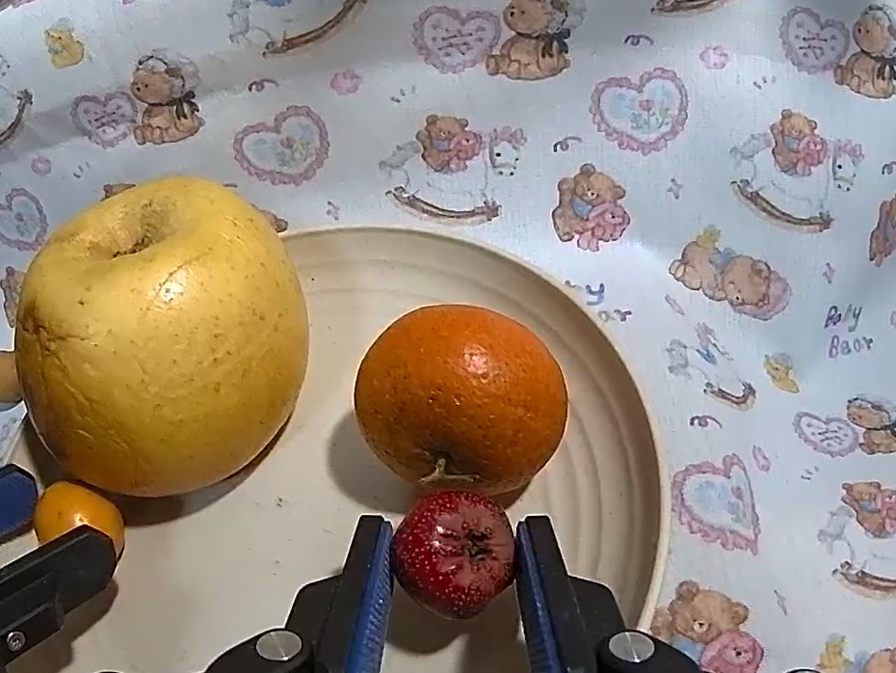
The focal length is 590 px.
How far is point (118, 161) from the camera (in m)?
0.192
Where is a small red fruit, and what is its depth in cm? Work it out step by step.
Position in the image: (454, 551)
Opposite edges: (451, 617), (457, 491)
Size in pixels = √((457 - 451)² + (617 - 491)²) = 126 px
Actual size ≈ 2.5 cm
Distance = focal length × actual size / size in pixels = 590 × 2.5 / 126 = 11.7 cm
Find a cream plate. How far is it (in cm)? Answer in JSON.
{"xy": [260, 598], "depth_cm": 14.1}
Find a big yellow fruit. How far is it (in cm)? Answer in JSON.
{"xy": [159, 339], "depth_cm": 12.0}
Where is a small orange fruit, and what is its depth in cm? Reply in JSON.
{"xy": [77, 513], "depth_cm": 13.7}
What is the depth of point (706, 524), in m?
0.143
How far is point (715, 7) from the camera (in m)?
0.160
